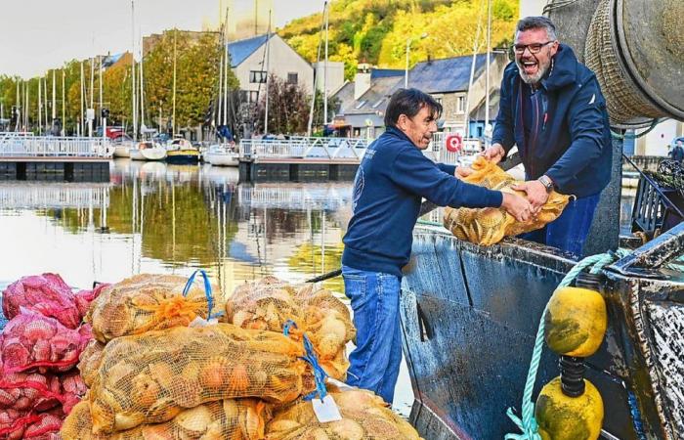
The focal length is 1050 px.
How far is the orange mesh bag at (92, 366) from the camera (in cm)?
420.1
